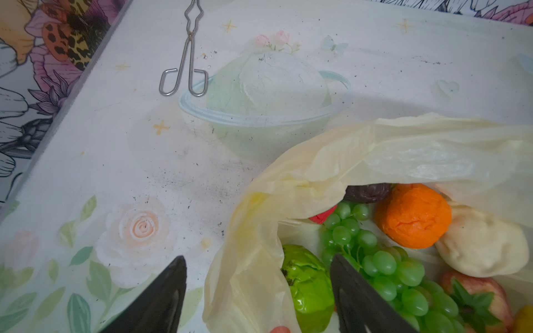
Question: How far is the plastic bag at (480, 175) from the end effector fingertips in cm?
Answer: 20.5

